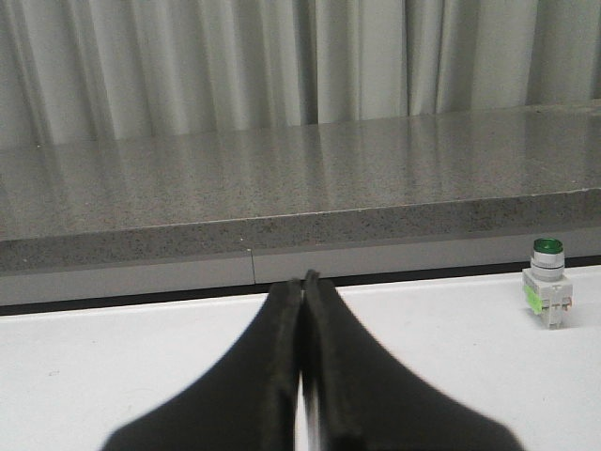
Prompt: Give the depth of pixel (x=472, y=20) relative to the camera.
[1] 58.8 cm [2] 110.0 cm [3] 31.5 cm
Response: 2

Prompt: Give the depth of pixel (x=233, y=409) relative to the camera.
[1] 6.5 cm [2] 12.6 cm [3] 1.8 cm [4] 3.4 cm
Response: 1

Prompt: Give the depth of pixel (x=311, y=250) relative to the camera.
[1] 53.7 cm [2] 118.5 cm [3] 176.1 cm [4] 79.7 cm
Response: 1

Prompt: Give the depth of pixel (x=420, y=196) relative to the camera.
[1] 119.8 cm [2] 53.8 cm [3] 178.7 cm [4] 80.3 cm
Response: 2

Prompt: Give the depth of pixel (x=95, y=243) relative to the camera.
[1] 52.6 cm [2] 23.9 cm
Response: 1

Prompt: Give the depth of pixel (x=517, y=60) relative to the camera.
[1] 110.6 cm [2] 79.0 cm
Response: 1

